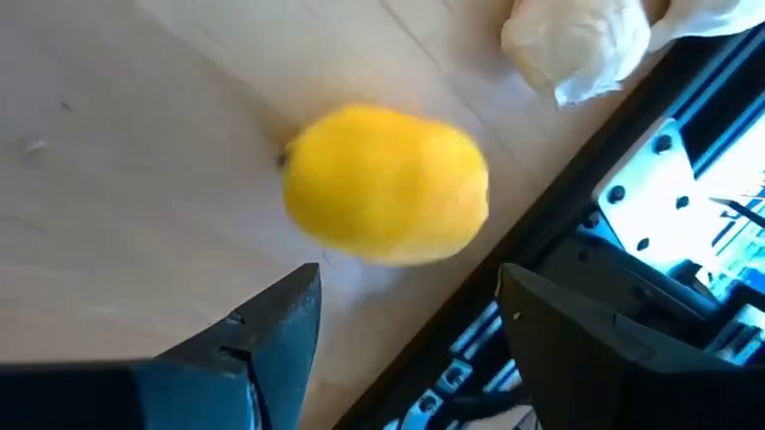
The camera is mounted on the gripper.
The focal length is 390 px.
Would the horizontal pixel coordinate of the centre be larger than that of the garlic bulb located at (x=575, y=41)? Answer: No
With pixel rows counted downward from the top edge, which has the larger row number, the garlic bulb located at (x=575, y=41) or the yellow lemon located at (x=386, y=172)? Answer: The yellow lemon
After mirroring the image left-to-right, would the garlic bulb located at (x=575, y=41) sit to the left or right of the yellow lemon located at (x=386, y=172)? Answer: Left
